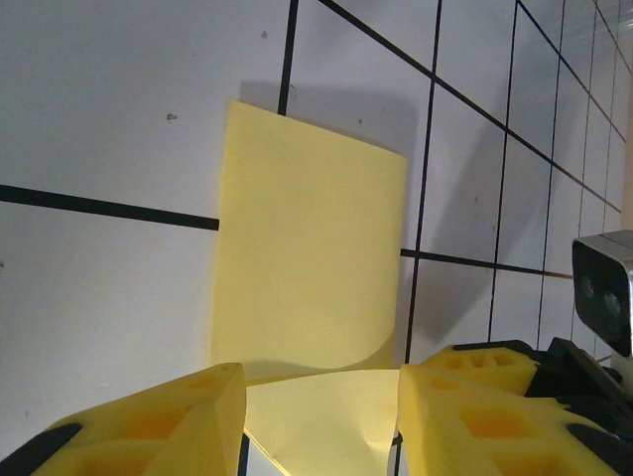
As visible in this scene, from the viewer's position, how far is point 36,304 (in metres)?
0.10

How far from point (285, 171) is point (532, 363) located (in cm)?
14.2

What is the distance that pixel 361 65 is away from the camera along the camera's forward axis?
0.18 meters

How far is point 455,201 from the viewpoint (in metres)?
0.24

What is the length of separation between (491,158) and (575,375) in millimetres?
151

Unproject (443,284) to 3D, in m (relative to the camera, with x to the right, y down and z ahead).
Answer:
(0.076, 0.028, 0.235)

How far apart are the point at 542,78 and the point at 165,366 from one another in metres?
0.36

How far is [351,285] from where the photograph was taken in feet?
0.59

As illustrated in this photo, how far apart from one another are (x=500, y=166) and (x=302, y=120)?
0.611 ft

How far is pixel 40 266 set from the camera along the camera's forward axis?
0.332 ft

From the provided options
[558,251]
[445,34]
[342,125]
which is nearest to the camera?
[342,125]

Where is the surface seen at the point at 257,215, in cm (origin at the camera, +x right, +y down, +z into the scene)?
(-2.2, -0.8, 14.5)

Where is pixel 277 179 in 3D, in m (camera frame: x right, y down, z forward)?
(-0.015, -0.022, 0.151)

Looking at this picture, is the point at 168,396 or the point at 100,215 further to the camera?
the point at 100,215

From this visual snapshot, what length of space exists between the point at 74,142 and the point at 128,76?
1.00 inches

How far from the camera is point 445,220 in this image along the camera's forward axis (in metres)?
0.23

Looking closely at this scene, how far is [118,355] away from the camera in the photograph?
0.12 metres

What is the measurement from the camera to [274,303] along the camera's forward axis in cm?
15.2

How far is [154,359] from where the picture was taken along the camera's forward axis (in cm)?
12.2

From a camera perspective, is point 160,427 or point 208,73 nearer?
point 160,427

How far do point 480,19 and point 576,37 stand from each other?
0.21 m

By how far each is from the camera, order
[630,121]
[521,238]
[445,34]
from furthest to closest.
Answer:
[630,121], [521,238], [445,34]
